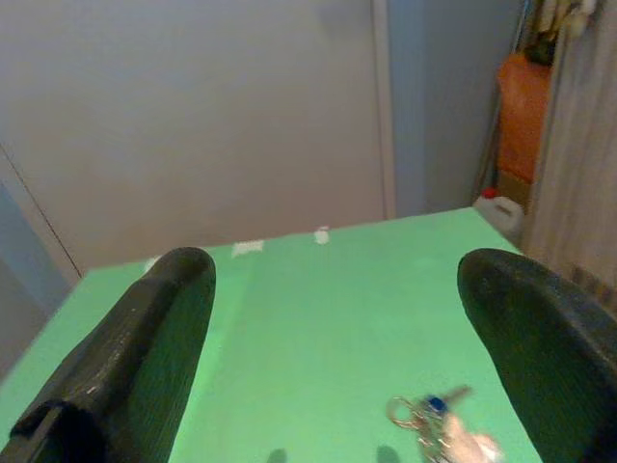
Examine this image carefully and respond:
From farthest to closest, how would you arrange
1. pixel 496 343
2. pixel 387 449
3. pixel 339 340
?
pixel 339 340 → pixel 387 449 → pixel 496 343

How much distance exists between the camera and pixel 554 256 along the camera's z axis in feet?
3.034

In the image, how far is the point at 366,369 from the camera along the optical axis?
360 millimetres

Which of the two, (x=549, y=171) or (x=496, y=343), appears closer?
(x=496, y=343)

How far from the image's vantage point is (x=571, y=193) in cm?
84.2

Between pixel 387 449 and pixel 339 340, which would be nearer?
pixel 387 449

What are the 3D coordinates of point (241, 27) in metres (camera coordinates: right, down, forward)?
(-0.157, -0.451, 0.869)

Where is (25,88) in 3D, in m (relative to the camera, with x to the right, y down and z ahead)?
(-0.604, -0.300, 0.824)

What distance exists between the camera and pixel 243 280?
1.654 feet

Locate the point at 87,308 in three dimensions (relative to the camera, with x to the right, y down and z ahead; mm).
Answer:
(-287, 99, 499)

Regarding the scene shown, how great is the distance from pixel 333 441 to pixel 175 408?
269 mm

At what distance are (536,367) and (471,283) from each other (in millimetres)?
28

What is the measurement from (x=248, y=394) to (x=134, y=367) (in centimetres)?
32.1

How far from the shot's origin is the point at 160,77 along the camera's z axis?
0.872m

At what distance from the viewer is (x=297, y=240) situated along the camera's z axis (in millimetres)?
570

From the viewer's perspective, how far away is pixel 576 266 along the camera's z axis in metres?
0.879

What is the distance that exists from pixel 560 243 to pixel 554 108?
11.96 inches

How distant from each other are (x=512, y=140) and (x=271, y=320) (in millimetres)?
907

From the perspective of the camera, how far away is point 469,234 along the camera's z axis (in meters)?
0.531

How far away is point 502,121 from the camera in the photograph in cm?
106.4

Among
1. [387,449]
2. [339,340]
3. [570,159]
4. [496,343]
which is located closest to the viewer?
[496,343]

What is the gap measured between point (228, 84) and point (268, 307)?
0.642 metres

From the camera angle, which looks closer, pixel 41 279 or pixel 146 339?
pixel 146 339
